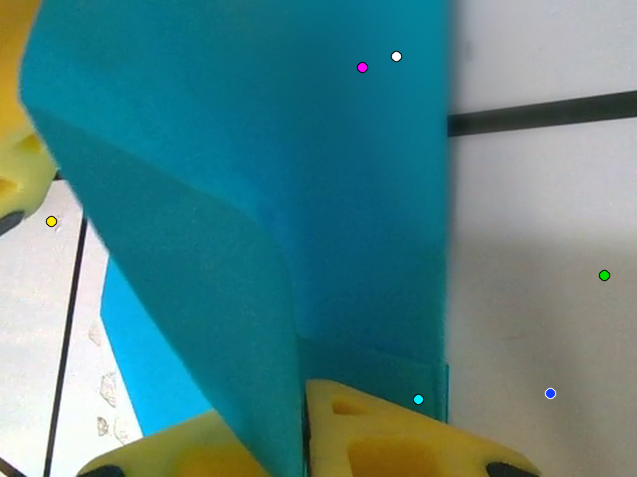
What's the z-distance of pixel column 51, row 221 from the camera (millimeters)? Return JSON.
{"value_mm": 182}

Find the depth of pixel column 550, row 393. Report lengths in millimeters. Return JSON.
{"value_mm": 80}

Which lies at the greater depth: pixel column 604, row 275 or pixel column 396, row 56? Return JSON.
{"value": "pixel column 396, row 56"}

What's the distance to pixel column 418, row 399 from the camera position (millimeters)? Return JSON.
{"value_mm": 91}

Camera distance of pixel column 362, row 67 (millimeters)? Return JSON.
{"value_mm": 103}

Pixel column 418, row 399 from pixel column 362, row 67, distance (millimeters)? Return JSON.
{"value_mm": 61}

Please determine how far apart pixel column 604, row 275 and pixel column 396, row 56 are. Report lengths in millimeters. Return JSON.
{"value_mm": 52}

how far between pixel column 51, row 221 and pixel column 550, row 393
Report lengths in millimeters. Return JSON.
{"value_mm": 165}

